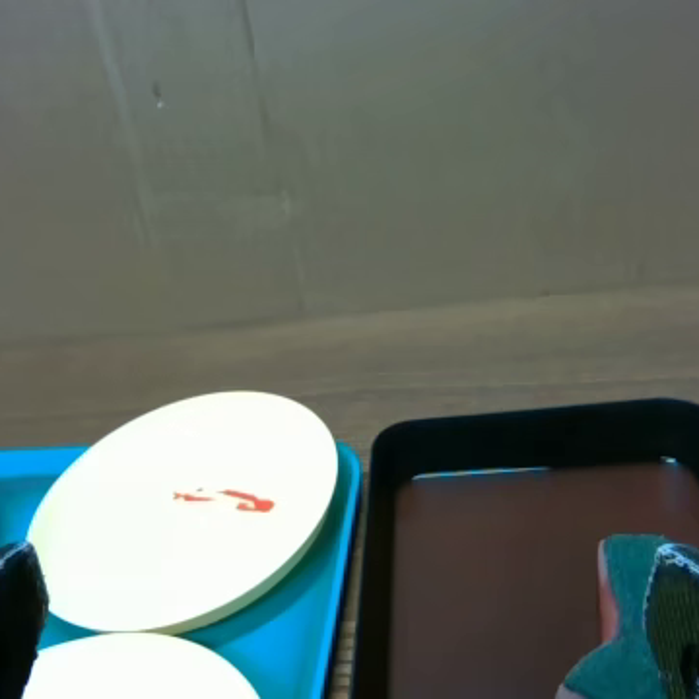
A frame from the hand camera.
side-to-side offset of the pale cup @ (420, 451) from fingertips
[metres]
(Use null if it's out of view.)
null
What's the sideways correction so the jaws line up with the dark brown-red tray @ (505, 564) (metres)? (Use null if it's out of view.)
About 0.081 m right.
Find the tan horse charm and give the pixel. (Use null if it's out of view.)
null
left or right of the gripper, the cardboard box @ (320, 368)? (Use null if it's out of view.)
null
